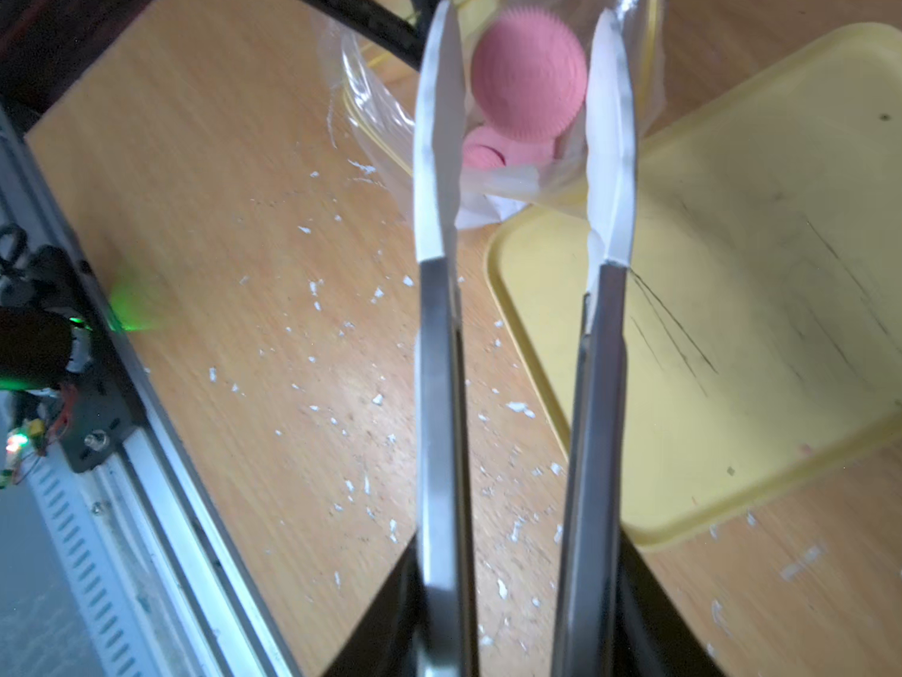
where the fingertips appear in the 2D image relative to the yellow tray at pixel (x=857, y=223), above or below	Below.
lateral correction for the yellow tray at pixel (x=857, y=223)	Right.
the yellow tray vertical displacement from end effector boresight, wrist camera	1.0 inches up.
